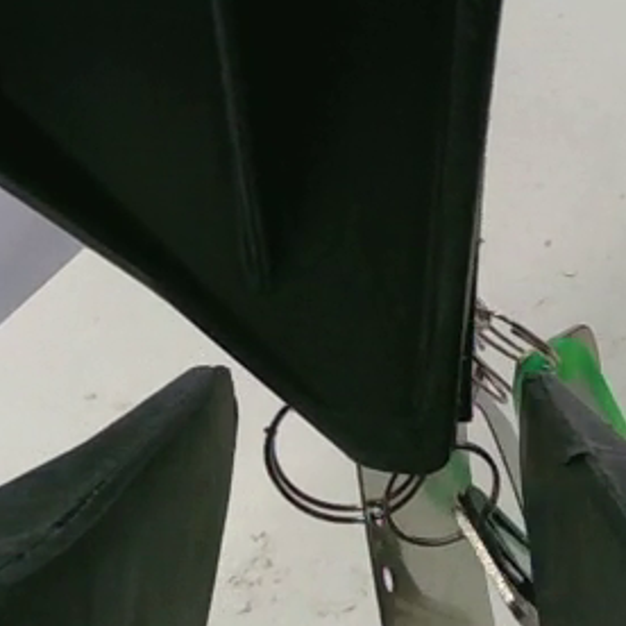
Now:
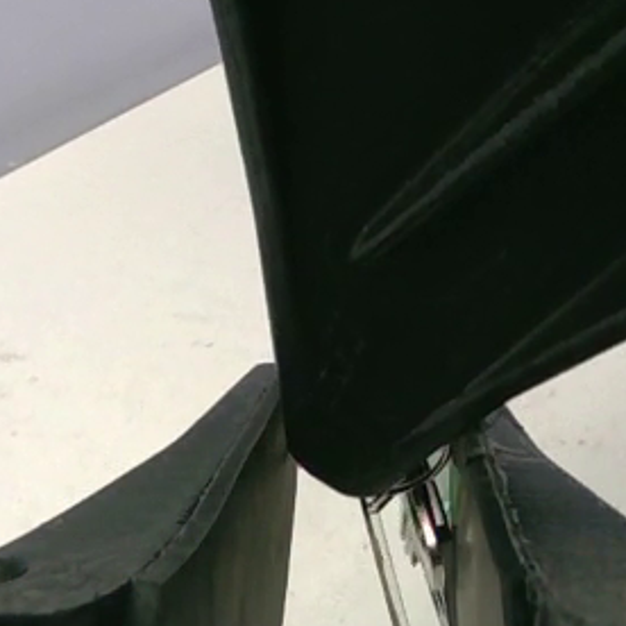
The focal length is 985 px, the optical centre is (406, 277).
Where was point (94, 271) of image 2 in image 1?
hidden
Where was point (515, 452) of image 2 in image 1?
on the gripper
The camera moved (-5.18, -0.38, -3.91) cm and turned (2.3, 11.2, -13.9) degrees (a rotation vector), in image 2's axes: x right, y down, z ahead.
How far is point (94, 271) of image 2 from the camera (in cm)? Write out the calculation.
In image 1: hidden, so can't triangulate
Depth by eye ≈ 58.3 cm
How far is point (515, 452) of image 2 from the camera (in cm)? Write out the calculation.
In image 1: it moves with the camera, so can't triangulate
Depth by eye ≈ 10.6 cm
